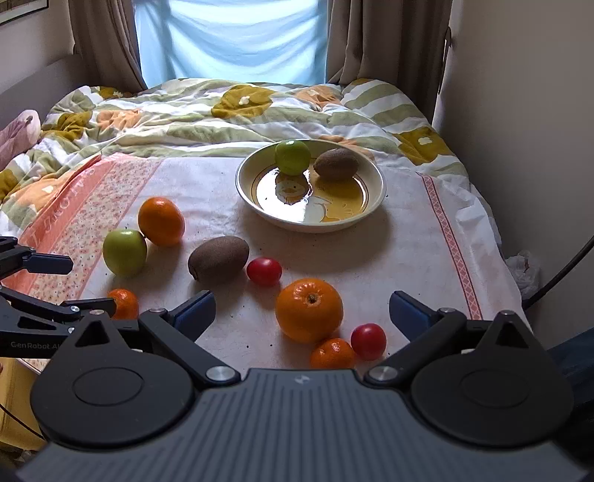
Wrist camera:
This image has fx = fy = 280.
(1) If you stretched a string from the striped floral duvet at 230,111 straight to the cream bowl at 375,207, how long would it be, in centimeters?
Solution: approximately 85.8 centimeters
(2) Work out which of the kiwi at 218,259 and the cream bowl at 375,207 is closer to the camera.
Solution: the kiwi
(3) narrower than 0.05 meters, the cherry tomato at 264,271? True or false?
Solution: true
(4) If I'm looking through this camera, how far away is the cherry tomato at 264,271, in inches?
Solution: approximately 10.6 inches
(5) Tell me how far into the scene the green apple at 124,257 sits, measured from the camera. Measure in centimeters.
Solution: approximately 25.1 centimeters
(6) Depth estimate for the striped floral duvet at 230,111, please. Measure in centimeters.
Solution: approximately 97.4 centimeters
